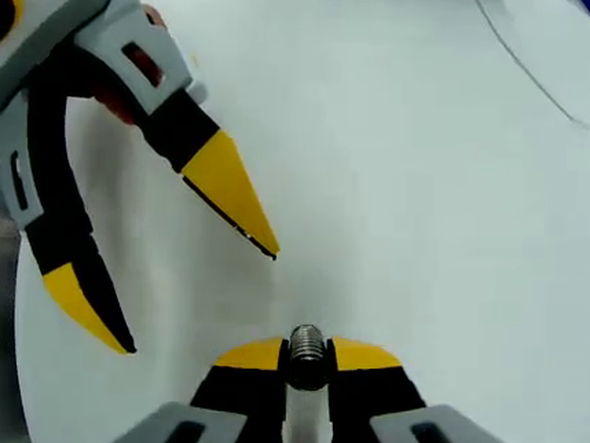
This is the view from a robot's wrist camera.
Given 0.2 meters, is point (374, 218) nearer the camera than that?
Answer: Yes
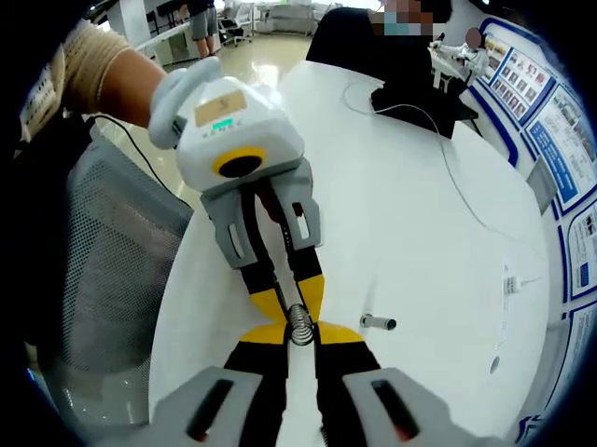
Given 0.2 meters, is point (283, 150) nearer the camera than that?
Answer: Yes
